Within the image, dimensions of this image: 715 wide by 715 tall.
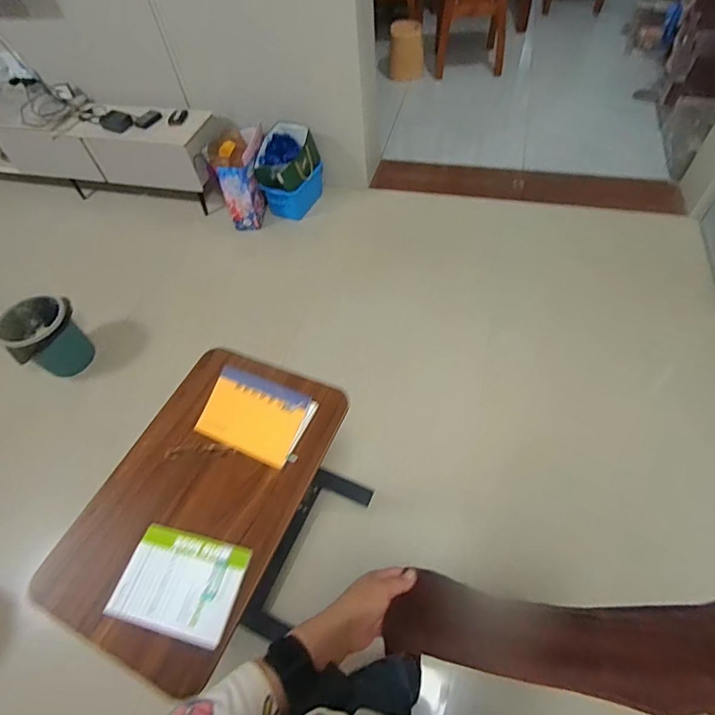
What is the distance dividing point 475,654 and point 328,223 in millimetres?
1977

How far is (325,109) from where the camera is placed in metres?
1.964

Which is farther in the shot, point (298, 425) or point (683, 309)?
point (683, 309)

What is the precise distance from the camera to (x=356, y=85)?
182.8cm

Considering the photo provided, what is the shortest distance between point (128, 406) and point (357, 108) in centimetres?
167.2

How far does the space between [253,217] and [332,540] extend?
57.04 inches

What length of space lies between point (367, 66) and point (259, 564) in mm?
1923

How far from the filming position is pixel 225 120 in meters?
1.994

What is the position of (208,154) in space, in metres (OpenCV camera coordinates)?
(-0.661, -0.900, 1.947)

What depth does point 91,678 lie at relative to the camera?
1.256 meters

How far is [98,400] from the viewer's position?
1893mm

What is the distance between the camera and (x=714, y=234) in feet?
5.737

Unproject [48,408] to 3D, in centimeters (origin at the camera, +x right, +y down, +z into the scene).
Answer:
(-122.9, 20.1, 174.6)

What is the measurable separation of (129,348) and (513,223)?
1.965 meters

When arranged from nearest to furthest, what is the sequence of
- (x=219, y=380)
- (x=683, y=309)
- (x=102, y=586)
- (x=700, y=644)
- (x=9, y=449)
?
(x=700, y=644)
(x=102, y=586)
(x=219, y=380)
(x=9, y=449)
(x=683, y=309)

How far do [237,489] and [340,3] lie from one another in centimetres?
183.8

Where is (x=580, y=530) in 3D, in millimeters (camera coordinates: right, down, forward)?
(928, 719, 1822)

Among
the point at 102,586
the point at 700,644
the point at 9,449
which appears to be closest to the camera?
the point at 700,644

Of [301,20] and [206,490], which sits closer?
[206,490]

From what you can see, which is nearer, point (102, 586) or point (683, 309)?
point (102, 586)

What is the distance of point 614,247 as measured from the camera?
2.104 metres

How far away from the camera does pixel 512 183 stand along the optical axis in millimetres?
2203

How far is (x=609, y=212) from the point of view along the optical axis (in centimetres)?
206.9
